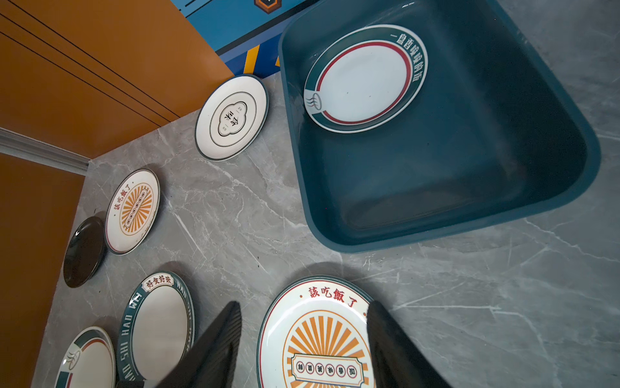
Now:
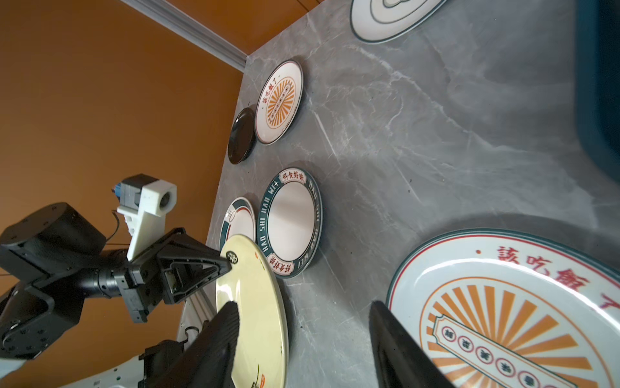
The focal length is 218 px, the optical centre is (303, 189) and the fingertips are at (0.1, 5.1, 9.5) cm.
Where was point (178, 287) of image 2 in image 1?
out of view
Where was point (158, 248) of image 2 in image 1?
out of view
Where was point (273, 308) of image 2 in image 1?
out of view
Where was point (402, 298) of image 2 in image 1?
[267, 356]
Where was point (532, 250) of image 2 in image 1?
[321, 284]
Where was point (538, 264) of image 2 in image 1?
[326, 292]
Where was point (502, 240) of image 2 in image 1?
[309, 283]
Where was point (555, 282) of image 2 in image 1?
[334, 300]
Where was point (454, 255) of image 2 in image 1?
[290, 304]
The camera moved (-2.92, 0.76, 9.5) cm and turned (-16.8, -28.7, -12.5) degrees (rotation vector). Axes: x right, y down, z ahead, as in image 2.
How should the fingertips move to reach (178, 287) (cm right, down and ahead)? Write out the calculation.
In image 1: out of view, so can't triangulate
Estimated depth ≈ 26.3 cm
Right of the camera ≈ -15.1 cm
Down from the camera ≈ 11.0 cm
From the fingertips = (right, down, depth) − fingertips = (-15.1, 11.0, 26.3) − (0.1, 5.1, 9.5) = (-15.2, 5.9, 16.8) cm
Would closing now pinch that exact spot? no
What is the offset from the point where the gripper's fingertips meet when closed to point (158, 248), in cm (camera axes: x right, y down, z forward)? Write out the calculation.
In image 1: out of view, so can't triangulate
Estimated depth ≈ 25.6 cm
Right of the camera ≈ -17.1 cm
Down from the camera ≈ 6.4 cm
From the fingertips = (right, down, depth) − fingertips = (-17.1, 6.4, 25.6) − (0.1, 5.1, 9.5) = (-17.2, 1.3, 16.1) cm
Would closing now pinch that exact spot? no
